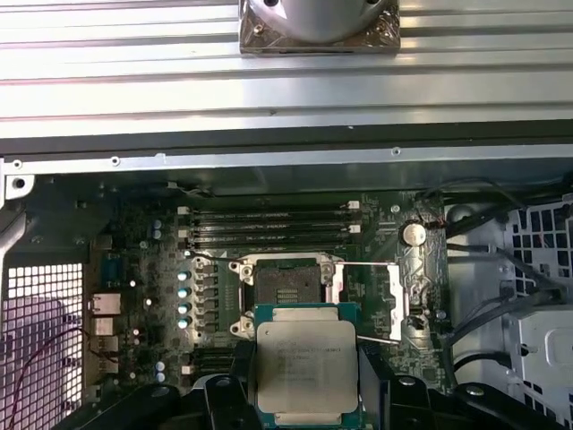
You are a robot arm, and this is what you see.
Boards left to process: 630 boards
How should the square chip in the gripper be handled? Hold it by its edges and avoid touching the contacts underneath.
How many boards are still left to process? 630 boards
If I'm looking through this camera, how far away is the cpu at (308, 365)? ~15.0 centimeters
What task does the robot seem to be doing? It seems to be installing or removing a processor at a motherboard socket.
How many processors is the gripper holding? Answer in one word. One
